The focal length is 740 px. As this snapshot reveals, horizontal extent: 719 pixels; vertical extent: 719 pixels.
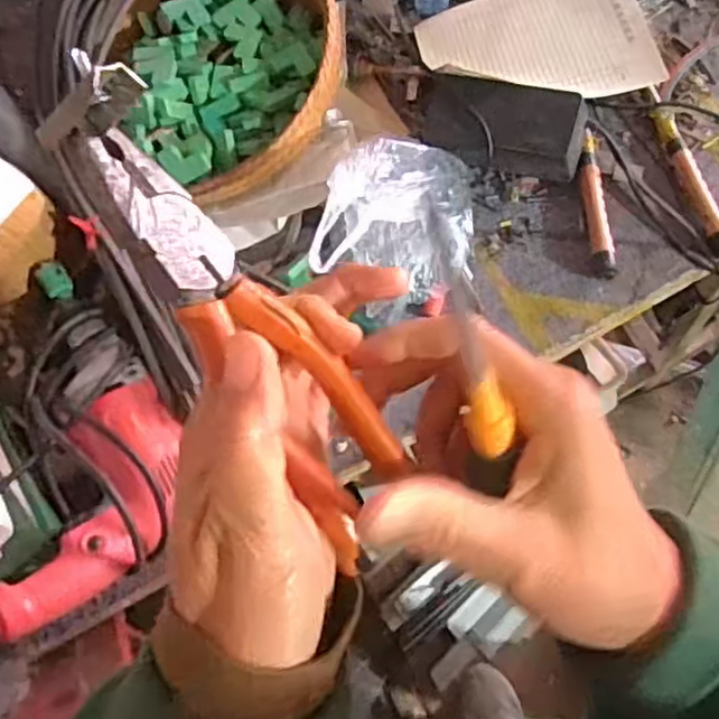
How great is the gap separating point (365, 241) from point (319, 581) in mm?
517

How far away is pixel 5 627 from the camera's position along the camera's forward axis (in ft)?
2.053

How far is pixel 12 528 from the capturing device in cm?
69.1

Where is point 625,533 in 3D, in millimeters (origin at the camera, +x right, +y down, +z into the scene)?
(96, 61, 268)

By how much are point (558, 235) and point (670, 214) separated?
4.77 inches

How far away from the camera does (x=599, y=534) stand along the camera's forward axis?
10.28 inches

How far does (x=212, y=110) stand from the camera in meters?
0.796

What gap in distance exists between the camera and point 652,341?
50.43 inches

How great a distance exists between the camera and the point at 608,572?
0.856 ft

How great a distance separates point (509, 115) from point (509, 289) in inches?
7.22

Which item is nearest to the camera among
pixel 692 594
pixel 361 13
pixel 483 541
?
pixel 483 541

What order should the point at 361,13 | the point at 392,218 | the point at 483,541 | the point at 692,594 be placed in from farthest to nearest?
the point at 361,13 > the point at 392,218 > the point at 692,594 > the point at 483,541

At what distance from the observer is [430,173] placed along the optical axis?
762 millimetres

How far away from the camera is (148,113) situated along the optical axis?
782 mm

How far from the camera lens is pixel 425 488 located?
23.9 cm

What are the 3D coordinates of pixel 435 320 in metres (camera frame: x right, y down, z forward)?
(0.029, -0.015, 0.273)

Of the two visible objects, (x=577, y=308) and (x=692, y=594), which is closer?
(x=692, y=594)

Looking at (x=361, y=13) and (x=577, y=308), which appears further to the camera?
(x=361, y=13)

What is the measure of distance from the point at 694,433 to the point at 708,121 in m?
0.797

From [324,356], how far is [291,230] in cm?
56.3

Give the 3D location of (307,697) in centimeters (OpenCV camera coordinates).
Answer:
(-1.3, 10.1, 25.8)

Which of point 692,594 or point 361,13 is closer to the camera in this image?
point 692,594

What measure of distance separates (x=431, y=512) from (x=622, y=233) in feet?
1.934
